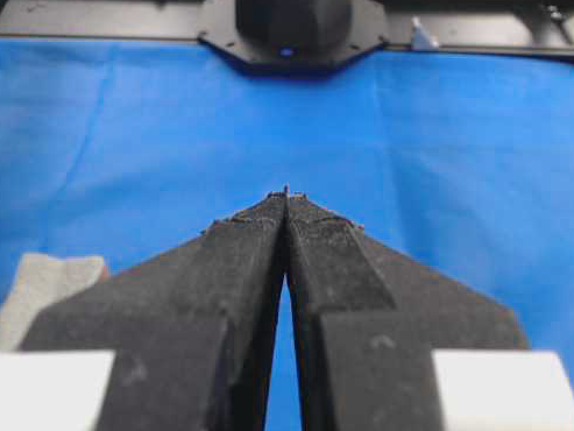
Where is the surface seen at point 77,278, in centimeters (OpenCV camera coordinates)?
(-13.2, 4.0, 46.8)

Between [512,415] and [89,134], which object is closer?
[512,415]

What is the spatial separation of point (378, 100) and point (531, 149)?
0.144m

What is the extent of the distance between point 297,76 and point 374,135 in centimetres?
12.0

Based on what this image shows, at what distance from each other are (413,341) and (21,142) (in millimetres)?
592

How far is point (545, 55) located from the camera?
76.5cm

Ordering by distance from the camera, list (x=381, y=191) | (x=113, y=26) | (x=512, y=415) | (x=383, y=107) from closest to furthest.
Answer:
(x=512, y=415) → (x=381, y=191) → (x=383, y=107) → (x=113, y=26)

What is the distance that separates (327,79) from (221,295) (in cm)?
63.5

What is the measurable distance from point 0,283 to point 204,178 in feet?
0.578

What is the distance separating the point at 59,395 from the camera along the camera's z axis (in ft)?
0.256

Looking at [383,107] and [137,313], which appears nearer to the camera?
[137,313]

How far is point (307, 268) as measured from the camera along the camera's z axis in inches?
4.52

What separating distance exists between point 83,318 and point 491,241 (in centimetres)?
48.3

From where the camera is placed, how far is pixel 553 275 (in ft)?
1.692

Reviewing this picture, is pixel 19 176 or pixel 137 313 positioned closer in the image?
pixel 137 313

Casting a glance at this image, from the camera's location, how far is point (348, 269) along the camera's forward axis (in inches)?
4.38

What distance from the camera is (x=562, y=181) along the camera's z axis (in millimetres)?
605

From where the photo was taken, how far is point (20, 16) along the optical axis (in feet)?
2.678

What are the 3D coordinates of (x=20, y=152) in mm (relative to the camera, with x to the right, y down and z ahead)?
(-223, -53, 614)

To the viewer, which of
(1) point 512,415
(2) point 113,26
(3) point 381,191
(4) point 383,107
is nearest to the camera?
(1) point 512,415

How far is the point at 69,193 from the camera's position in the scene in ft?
1.883

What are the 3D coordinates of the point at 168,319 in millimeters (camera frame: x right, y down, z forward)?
(-15, 13, 93)

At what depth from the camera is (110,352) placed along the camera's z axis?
8.8cm
